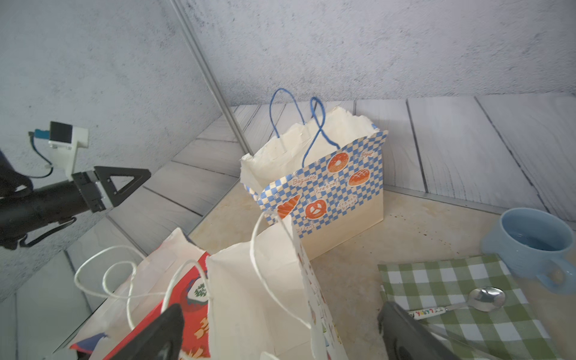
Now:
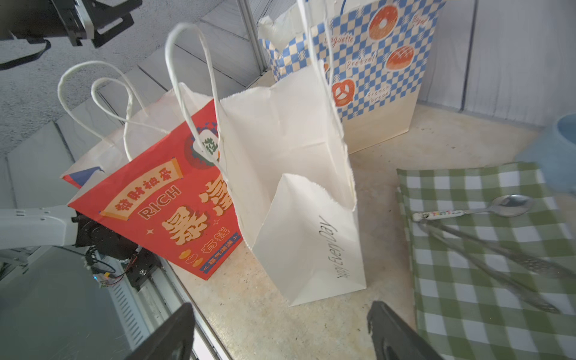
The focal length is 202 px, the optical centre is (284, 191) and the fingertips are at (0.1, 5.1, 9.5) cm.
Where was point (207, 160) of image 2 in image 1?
[200, 301]
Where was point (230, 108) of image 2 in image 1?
[219, 258]
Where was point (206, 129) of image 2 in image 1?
[200, 278]
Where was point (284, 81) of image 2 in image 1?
[262, 235]
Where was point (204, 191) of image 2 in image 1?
[199, 327]
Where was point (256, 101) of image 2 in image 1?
[240, 251]
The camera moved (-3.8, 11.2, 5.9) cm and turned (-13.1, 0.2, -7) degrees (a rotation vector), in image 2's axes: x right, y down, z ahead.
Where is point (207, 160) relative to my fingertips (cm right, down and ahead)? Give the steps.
Match in image 1: (200, 301)
Lens distortion: small, but non-square pixels can throw off triangulation
Depth by eye ≈ 29.5 cm
Right of the camera ≈ -11.3 cm
Down from the camera ≈ -4.3 cm
From the fingertips = (right, down, depth) - fingertips = (-11.3, -4.3, 29.5) - (0.1, 5.1, 9.5) = (-11.4, -9.4, 20.0) cm
Between the fingers? no
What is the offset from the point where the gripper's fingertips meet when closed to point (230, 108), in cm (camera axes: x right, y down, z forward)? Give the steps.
Match in image 1: (219, 258)
Lens distortion: small, but non-square pixels can throw off triangulation
Depth by eye ≈ 25.9 cm
Right of the camera ≈ -7.0 cm
Down from the camera ≈ -10.0 cm
From the fingertips = (right, down, depth) - fingertips = (-7.0, -10.0, 25.9) - (0.1, 5.1, 9.5) = (-7.1, -15.1, 16.4) cm
Between the fingers? no
